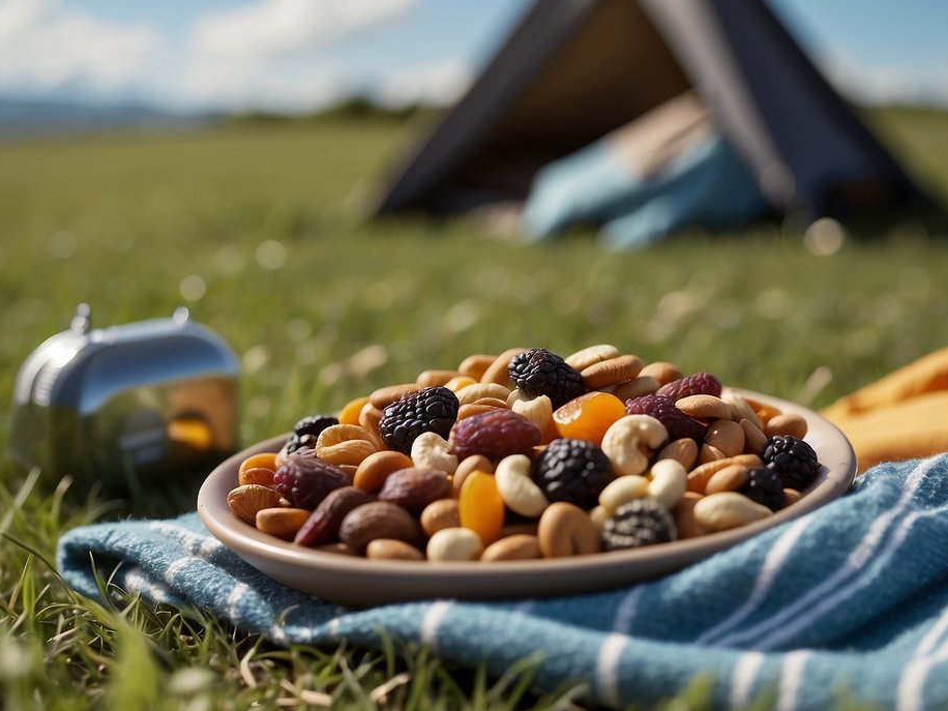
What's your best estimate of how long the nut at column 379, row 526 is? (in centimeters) Roughly 2.4 centimeters.
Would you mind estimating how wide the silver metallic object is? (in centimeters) Roughly 9.8 centimeters.
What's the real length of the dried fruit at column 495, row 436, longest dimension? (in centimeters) Roughly 3.0 centimeters.
